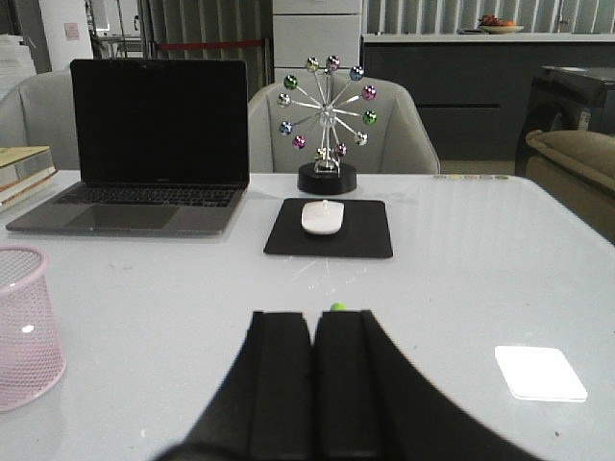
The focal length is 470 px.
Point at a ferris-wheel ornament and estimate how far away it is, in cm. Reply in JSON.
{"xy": [325, 175], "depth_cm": 81.0}
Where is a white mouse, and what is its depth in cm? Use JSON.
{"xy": [323, 215], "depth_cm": 65.4}
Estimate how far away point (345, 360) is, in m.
0.098
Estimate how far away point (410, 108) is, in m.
1.021
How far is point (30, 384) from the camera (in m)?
0.363
